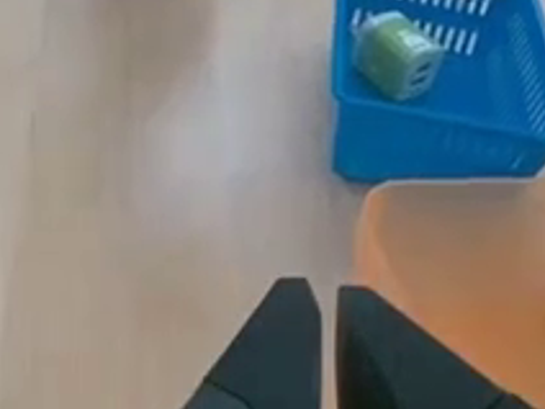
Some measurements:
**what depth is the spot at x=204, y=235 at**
36.5 centimeters

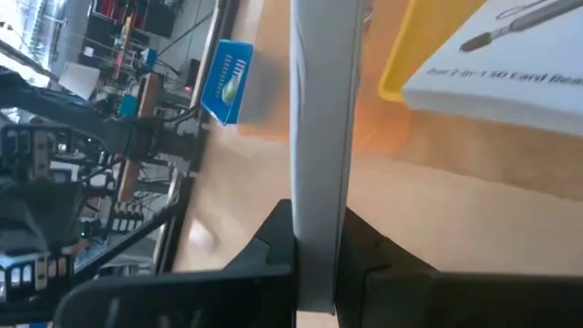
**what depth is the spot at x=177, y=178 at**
68.4 centimeters

